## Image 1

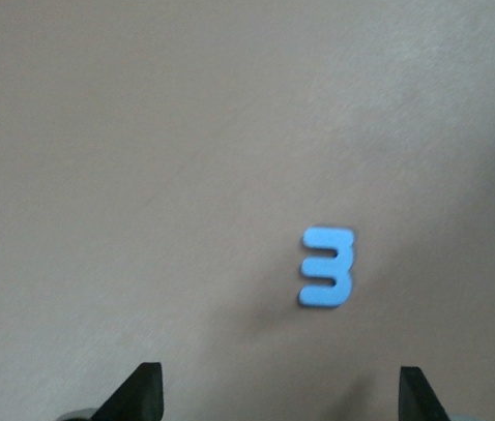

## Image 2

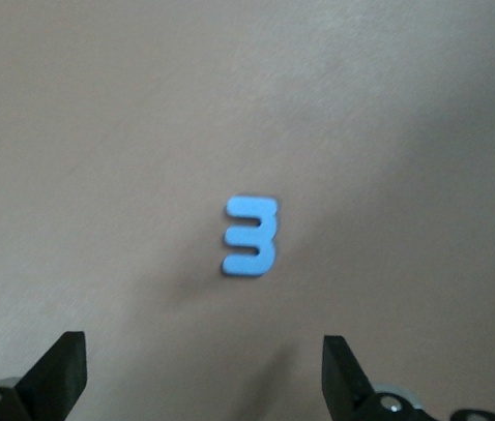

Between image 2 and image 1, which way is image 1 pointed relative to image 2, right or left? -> left
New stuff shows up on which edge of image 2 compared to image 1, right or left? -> right
